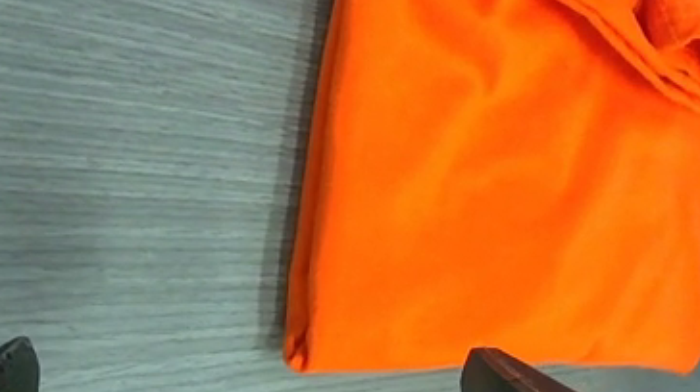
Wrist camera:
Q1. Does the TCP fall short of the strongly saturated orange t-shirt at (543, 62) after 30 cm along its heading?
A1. No

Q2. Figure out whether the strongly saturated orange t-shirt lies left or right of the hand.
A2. Right

